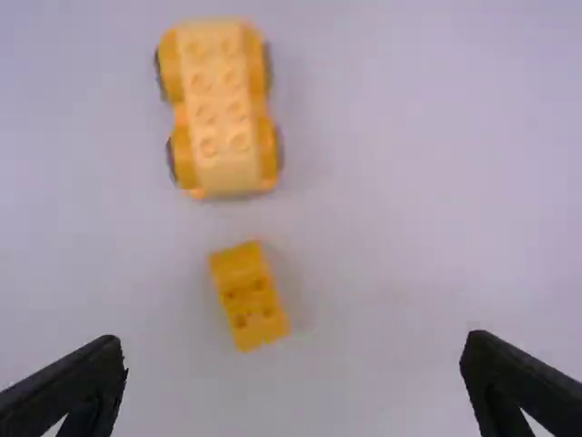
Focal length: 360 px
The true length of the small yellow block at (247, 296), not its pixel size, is 58 mm.
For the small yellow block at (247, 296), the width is 31 mm.
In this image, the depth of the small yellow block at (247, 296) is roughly 202 mm.
